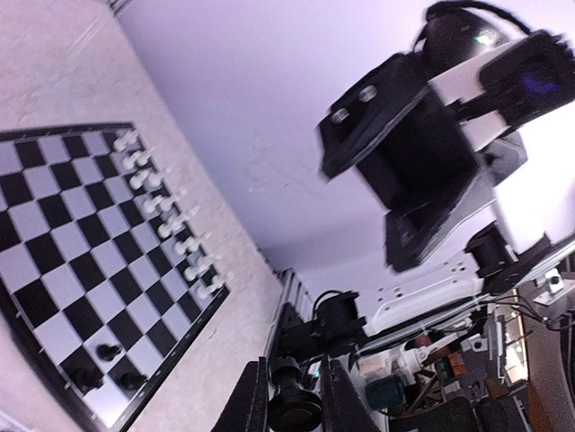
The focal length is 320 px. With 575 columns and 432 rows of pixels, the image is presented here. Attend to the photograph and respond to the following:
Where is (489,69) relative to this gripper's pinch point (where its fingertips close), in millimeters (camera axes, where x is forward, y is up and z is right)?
(25, 121, 94)

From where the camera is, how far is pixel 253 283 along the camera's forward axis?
53.8 centimetres

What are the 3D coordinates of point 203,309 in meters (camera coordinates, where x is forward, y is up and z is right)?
(0.367, -0.112, -0.104)

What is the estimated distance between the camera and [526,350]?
3846mm

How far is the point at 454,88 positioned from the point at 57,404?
13.71 inches

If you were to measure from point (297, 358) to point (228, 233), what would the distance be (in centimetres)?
24.3

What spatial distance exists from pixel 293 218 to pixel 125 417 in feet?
1.700

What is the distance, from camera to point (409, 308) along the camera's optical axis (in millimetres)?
442

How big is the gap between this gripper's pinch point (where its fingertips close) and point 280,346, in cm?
43.2

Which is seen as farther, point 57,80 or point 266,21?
point 266,21

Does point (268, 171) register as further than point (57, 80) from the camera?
Yes

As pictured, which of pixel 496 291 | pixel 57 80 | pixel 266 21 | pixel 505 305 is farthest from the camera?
pixel 505 305

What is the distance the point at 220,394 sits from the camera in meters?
0.334

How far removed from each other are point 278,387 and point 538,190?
74.9cm

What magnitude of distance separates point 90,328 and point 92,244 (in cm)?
8.1

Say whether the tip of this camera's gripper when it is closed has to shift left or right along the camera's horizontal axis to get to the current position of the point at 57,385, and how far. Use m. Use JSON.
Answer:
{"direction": "left", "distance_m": 0.170}

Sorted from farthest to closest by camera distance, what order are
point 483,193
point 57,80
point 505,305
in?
point 505,305
point 57,80
point 483,193

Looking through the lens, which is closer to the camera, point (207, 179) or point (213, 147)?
point (207, 179)

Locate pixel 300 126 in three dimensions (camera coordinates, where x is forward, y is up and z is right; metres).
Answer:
(0.598, 0.175, 0.023)

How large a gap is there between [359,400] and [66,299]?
244 mm

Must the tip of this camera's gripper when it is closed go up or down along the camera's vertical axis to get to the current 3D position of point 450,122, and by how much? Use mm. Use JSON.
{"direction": "up", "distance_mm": 101}

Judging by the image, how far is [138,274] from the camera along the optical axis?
29.9 cm

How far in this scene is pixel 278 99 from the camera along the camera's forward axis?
1.915 feet

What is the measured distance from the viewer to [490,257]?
1.284ft

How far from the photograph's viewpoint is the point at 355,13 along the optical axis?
1.640 ft

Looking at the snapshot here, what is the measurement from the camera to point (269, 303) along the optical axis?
555mm

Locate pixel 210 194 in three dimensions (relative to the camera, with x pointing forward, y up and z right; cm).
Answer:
(55.0, 3.9, -13.8)
